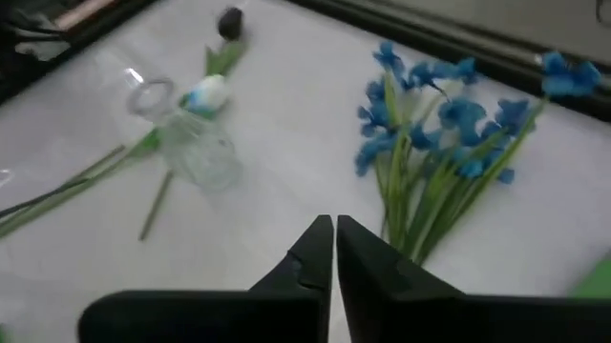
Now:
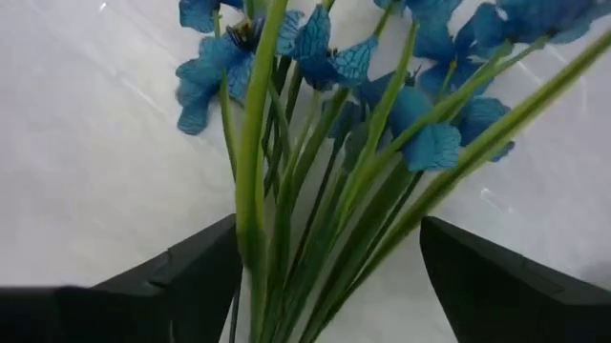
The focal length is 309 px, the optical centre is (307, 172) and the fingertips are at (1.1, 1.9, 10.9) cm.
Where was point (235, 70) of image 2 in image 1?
[388, 142]
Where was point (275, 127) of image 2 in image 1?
[402, 160]
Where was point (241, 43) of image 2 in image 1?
[389, 130]
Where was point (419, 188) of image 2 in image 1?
[472, 186]
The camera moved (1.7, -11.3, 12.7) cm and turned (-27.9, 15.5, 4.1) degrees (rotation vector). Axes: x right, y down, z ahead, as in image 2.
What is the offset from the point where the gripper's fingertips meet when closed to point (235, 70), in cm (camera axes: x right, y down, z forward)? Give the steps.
Same point in image 1: (388, 142)
Lens distortion: small
With the camera's turn undone = (388, 142) rotated by (27.9, -15.5, -4.1) degrees = (299, -32)
Shift in y = -32 − 70 = -102 px
Pixels from centre = -32 − 172 = -204 px
Depth = (focal length × move down − pixels from centre × move ahead) / shift = (309 × (-11.3) − (-204) × 12.7) / (-102) = (-3491.7 − (-2590.8)) / (-102) = -900.9 / (-102) = 8.8 cm
Right of the camera = (x − centre x) × depth / focal length = (235 − 307) × 8.8 / 309 = -2.1 cm
Down from the camera = (y − centre y) × depth / focal length = (70 − 172) × 8.8 / 309 = -2.9 cm
From the fingertips = (right, down, depth) − fingertips = (-2.1, -2.9, 8.8) − (1.1, 1.9, 10.9) = (-3.2, -4.8, -2.1) cm
Between the fingers? no
